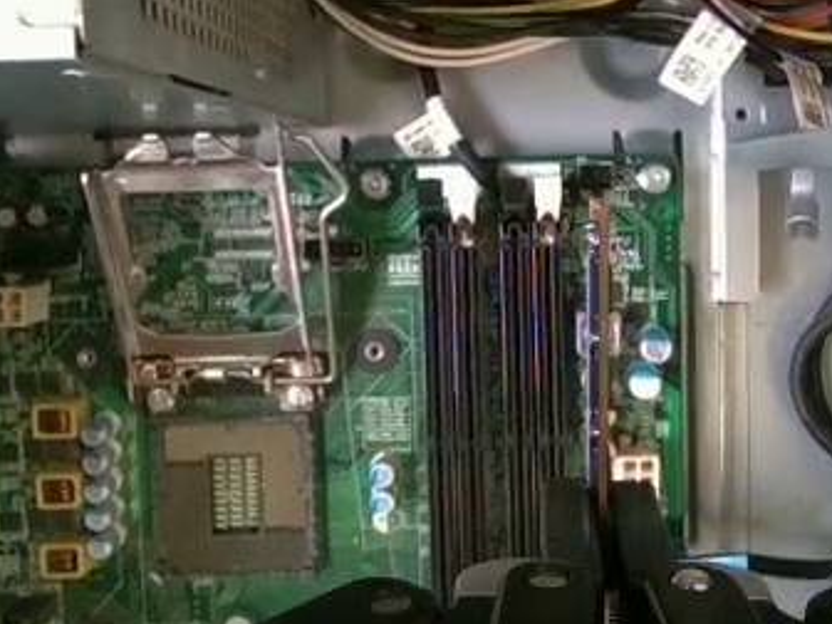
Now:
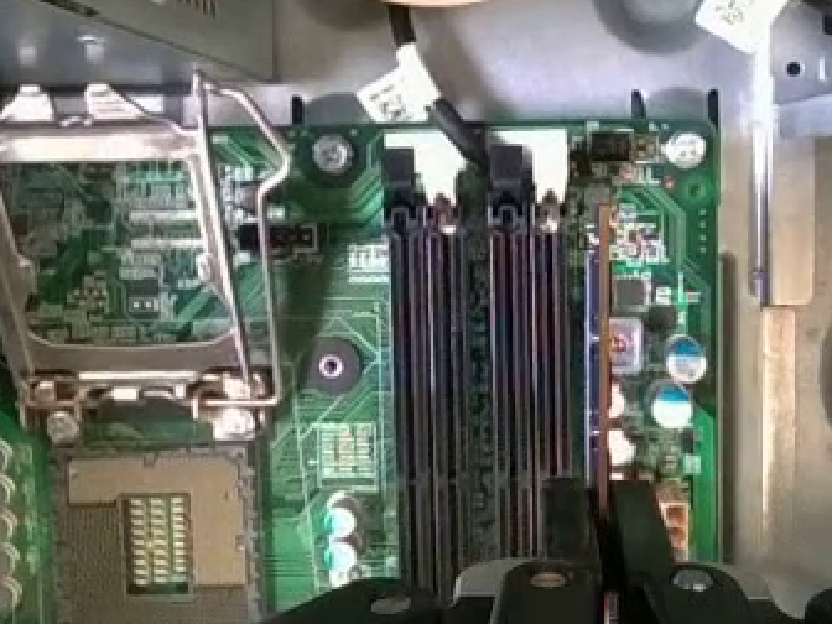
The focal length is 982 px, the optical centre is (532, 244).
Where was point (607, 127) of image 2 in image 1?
[593, 161]
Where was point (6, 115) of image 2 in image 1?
[130, 156]
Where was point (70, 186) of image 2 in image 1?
[168, 210]
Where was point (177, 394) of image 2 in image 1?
[253, 374]
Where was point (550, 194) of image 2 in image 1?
[548, 214]
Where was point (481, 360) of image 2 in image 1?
[494, 346]
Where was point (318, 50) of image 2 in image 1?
[362, 100]
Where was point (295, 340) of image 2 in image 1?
[345, 331]
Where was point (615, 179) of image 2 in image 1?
[599, 202]
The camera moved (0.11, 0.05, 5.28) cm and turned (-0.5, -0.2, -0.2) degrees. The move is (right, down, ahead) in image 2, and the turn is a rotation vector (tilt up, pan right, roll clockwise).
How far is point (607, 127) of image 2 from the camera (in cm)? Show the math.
In image 1: (593, 161)
Lens distortion: small
With the camera's turn undone = (593, 161) rotated by (0.5, 0.2, 0.2) degrees = (597, 153)
Parallax in y = 153 - 127 = 26 px
Pixels from centre = 153 - 244 = -91 px
Depth = (focal length * move down - pixels from centre * move ahead) / parallax = (982 * 0.05 - (-91) * 5.28) / 26 = (49.1 - (-480.48)) / 26 = 529.58 / 26 = 20.4 cm
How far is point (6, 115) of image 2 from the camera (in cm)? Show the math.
In image 1: (130, 156)
Lens distortion: small
With the camera's turn undone = (130, 156) rotated by (0.5, 0.2, 0.2) degrees = (134, 146)
Parallax in x = 134 - 6 = 128 px
Pixels from centre = 134 - 532 = -398 px
Depth = (focal length * move right - pixels from centre * move ahead) / parallax = (982 * 0.11 - (-398) * 5.28) / 128 = (108.02 - (-2101.44)) / 128 = 2209.46 / 128 = 17.3 cm
